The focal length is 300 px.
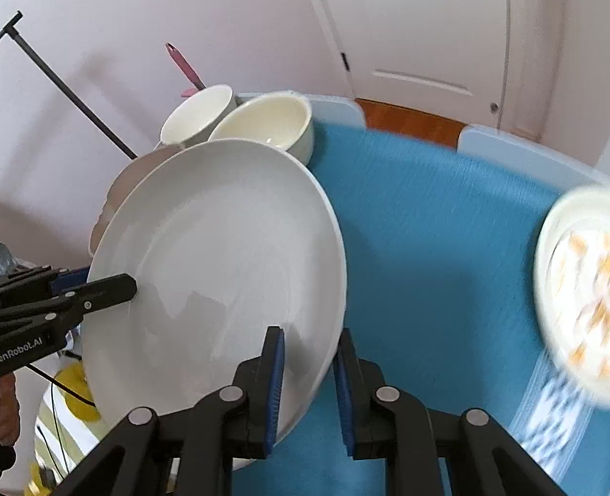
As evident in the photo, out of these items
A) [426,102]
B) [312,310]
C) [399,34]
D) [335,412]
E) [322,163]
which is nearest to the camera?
[312,310]

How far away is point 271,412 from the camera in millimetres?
71

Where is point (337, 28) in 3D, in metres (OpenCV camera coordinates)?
(0.148, -0.984, 1.061)

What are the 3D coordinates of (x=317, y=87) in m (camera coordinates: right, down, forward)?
(0.059, -0.750, 1.247)

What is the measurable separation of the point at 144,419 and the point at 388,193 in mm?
240

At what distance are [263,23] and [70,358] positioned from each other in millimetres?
1266

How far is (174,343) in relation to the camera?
149 millimetres

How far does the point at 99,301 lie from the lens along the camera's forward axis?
0.464 ft

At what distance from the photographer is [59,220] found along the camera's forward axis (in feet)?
2.05

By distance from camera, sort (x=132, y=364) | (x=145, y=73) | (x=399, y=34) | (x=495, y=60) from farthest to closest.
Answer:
(x=399, y=34)
(x=495, y=60)
(x=145, y=73)
(x=132, y=364)

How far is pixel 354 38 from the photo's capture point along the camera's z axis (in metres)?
1.08

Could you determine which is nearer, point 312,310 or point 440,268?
point 312,310

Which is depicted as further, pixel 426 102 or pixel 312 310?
pixel 426 102

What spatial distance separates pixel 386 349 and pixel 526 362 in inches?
4.22

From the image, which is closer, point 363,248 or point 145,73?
point 363,248

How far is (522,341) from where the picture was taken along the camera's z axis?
0.532 ft

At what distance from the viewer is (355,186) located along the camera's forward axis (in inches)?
10.39

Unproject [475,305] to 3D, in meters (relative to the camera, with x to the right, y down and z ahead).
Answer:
(0.123, 0.040, 0.187)

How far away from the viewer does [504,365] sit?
16.1cm

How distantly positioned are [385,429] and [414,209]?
0.20 m

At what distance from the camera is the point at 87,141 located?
61.4cm

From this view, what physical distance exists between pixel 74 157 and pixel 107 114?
0.482 ft

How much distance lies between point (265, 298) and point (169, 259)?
0.07 meters
